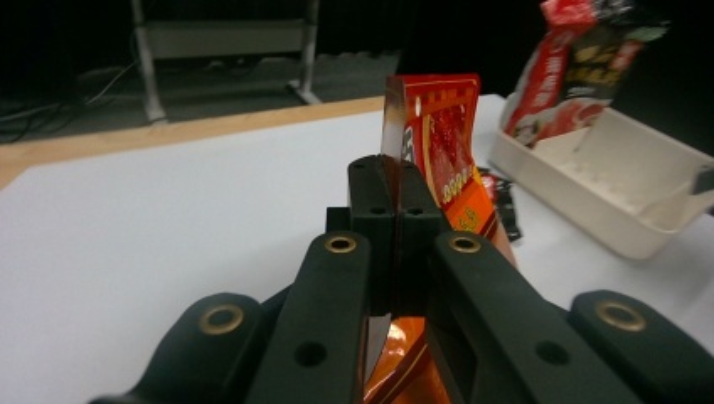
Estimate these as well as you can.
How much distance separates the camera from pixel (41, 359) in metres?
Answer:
0.220 m
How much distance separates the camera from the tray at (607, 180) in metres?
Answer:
0.494 m
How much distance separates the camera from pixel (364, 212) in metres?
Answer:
0.089 m
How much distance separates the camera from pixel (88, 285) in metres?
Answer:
0.261 m
